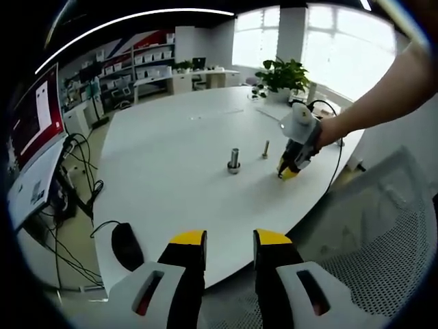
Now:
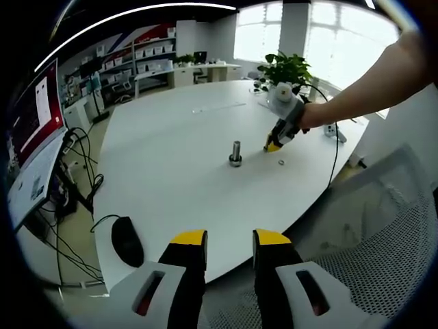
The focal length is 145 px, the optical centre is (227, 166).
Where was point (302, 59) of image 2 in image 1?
[300, 65]
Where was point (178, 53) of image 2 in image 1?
[177, 59]
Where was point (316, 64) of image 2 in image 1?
[313, 69]
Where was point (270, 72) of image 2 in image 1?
[268, 78]
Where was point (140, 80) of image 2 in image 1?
[139, 86]
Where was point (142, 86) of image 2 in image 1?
[141, 91]
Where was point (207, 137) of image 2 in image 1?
[206, 144]
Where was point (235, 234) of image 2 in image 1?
[235, 239]
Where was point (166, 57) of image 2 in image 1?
[165, 63]
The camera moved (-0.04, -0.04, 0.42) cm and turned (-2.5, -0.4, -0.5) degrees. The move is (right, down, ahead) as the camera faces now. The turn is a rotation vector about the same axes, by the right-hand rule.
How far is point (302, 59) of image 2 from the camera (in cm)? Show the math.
Match in image 1: (300, 65)
Lens distortion: too large to triangulate
Depth by eye: about 71.4 cm
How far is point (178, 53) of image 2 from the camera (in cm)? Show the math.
Match in image 1: (177, 59)
Lens distortion: too large to triangulate
Depth by eye: about 375.0 cm
